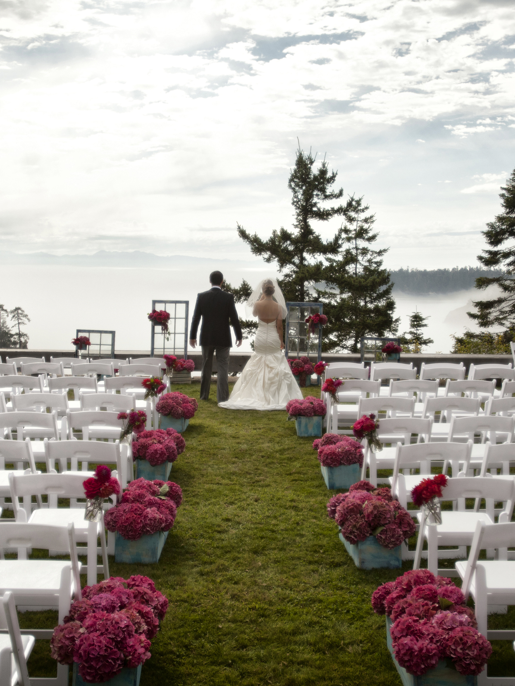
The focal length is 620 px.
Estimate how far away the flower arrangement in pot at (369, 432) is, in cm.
466.4
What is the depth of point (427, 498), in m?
3.059
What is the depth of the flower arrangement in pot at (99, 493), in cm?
308.2
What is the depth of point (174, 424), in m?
7.359
